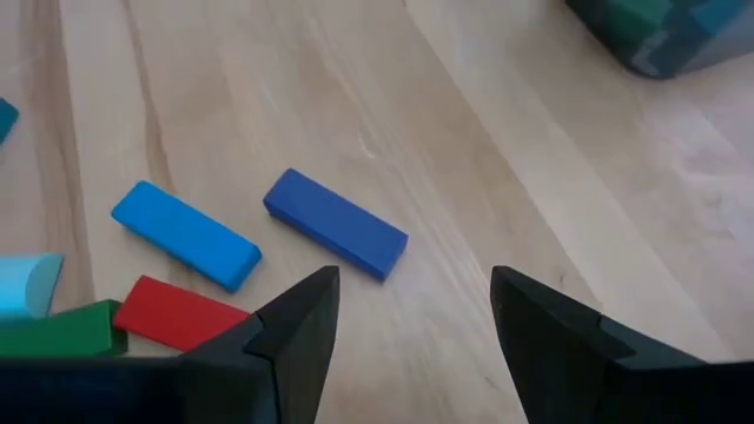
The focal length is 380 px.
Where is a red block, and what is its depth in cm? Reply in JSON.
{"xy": [169, 313], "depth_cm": 17.2}
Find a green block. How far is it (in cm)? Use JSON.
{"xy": [77, 333], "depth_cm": 16.8}
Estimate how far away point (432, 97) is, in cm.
24.9
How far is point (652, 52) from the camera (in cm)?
24.9
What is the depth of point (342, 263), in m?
0.199
